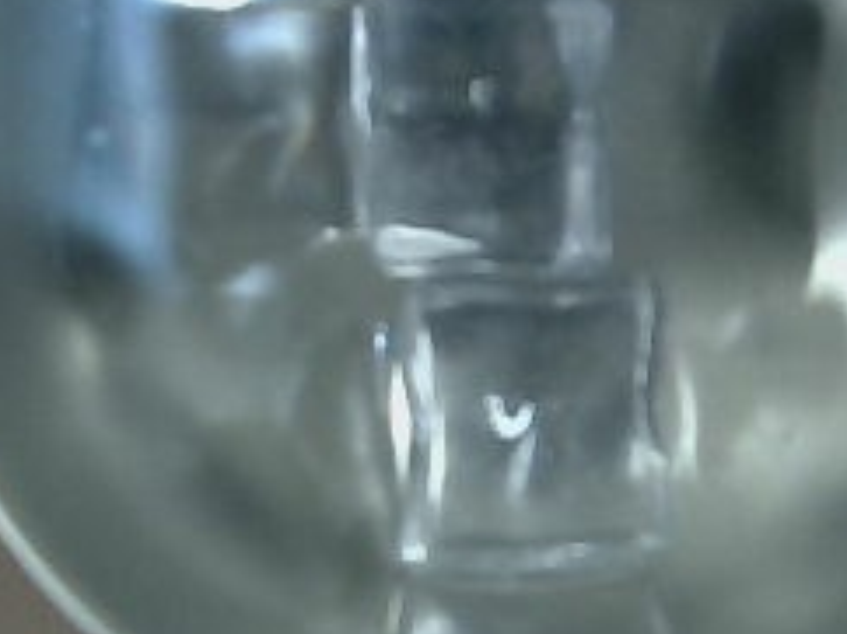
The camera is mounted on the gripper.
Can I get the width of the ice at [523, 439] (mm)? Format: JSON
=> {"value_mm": 17}
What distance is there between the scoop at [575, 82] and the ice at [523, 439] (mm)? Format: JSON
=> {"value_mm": 26}
